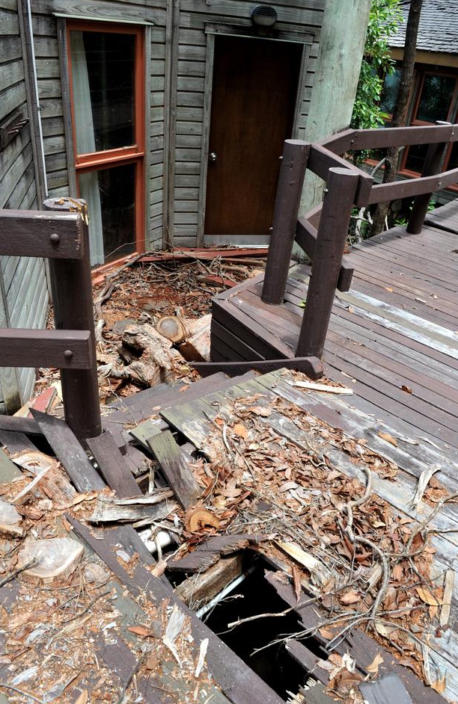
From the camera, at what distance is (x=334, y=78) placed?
5111 mm

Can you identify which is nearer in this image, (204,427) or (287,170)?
(204,427)

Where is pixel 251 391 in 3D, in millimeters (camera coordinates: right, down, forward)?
(140, 245, 3258)

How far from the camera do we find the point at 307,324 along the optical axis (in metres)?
3.45

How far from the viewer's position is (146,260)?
7167 millimetres

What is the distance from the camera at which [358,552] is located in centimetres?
224

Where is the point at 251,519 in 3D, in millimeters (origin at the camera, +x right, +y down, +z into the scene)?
(101, 741, 2366)

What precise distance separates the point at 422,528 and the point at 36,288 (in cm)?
407

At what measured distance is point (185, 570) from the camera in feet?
7.14

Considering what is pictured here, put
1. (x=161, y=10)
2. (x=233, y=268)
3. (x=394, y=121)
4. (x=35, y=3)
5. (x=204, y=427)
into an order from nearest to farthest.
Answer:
(x=204, y=427) < (x=35, y=3) < (x=161, y=10) < (x=233, y=268) < (x=394, y=121)

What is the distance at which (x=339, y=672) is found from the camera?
1.82 metres

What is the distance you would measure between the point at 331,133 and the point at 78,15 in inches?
108

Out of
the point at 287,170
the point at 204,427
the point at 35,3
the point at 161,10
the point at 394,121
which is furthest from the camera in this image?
the point at 394,121

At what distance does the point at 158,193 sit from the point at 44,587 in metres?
5.91

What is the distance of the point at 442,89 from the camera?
14073mm

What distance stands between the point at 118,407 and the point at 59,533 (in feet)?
5.71

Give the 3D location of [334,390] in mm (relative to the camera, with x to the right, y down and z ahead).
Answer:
(665, 242, 3342)

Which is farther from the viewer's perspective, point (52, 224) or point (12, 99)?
point (12, 99)

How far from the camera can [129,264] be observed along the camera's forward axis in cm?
693

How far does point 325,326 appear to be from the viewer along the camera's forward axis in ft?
11.3

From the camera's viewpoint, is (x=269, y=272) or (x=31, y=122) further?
(x=31, y=122)

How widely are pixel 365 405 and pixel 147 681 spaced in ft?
6.67

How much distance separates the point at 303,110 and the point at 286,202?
13.9 ft
